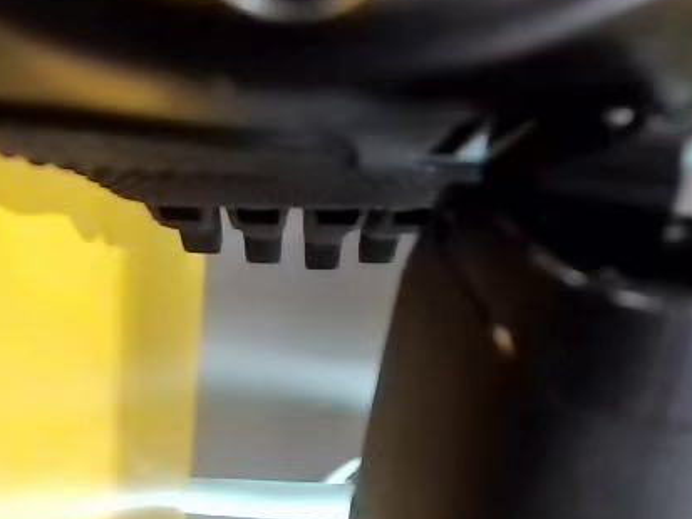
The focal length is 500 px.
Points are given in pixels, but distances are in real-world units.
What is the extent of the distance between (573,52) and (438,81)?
12 millimetres

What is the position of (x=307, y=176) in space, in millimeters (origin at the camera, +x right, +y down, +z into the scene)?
(-5, -11, 68)

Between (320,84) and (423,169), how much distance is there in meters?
0.019

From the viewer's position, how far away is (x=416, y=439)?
6.3 centimetres

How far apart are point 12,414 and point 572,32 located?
0.175 m

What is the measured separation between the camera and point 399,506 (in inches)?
2.54

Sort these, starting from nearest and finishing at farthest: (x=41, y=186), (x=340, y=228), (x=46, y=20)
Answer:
(x=46, y=20) < (x=340, y=228) < (x=41, y=186)

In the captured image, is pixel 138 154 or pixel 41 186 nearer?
pixel 138 154

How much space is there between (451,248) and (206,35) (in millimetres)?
34

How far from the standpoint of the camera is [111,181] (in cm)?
7.2

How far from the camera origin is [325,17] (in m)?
0.047

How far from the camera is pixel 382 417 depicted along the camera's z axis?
7.2cm

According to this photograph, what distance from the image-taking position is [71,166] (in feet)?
0.221

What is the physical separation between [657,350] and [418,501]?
33 mm

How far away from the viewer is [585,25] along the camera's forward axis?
1.87 inches

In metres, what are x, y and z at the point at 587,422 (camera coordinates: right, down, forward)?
(0.022, 0.015, 0.047)

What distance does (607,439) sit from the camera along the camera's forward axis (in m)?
0.047

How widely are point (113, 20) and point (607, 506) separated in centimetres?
6.4

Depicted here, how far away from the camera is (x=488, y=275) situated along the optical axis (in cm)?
5.4

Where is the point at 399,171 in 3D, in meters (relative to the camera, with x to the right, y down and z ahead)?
(0.007, -0.011, 0.065)

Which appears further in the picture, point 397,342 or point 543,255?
point 397,342

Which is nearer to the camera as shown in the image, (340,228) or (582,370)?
(582,370)

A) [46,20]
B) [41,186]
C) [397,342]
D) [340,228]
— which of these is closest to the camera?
[46,20]
